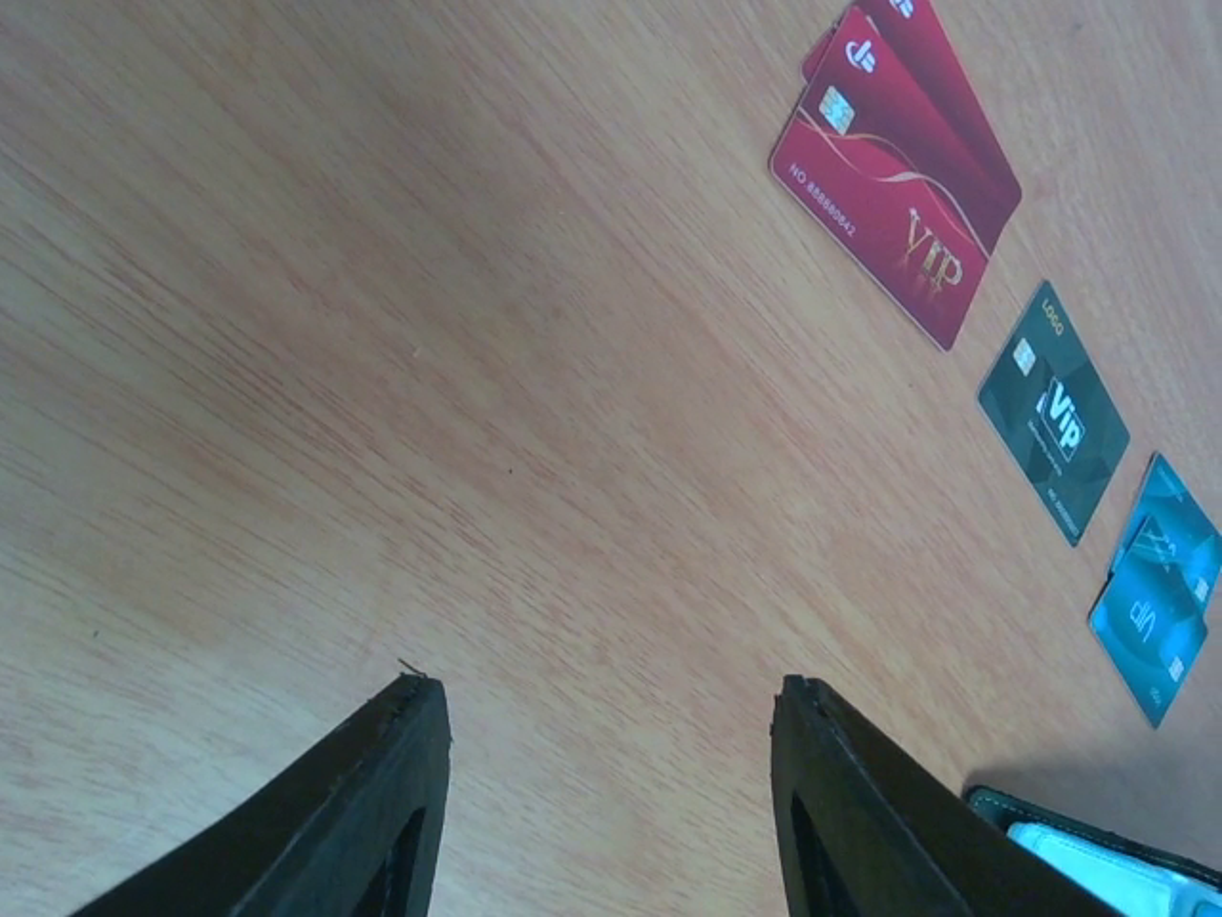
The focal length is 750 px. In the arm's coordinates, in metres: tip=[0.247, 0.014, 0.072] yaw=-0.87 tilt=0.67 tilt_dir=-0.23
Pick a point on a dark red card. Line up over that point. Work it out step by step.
Dark red card: at (867, 153)
Where the gripper would land: (436, 599)
Error right in the picture: about 0.119 m
Error up in the picture: about 0.108 m
Picture right, in the arm's axes = (cos(yaw), sin(yaw)) = (cos(-0.87), sin(-0.87)) = (0.645, -0.764)
Picture up, in the arm's axes = (-sin(yaw), cos(yaw)) = (0.764, 0.645)
Move = error right * picture right + error up * picture up = 0.119 * (0.645, -0.764) + 0.108 * (0.764, 0.645) = (0.159, -0.021) m
Goal = tip + move = (0.247, 0.014) + (0.159, -0.021) = (0.406, -0.007) m
Distance to move = sqrt(0.159^2 + (-0.021)^2) = 0.160 m
Lined up already (within 0.02 m)? 0.160 >= 0.02, so no
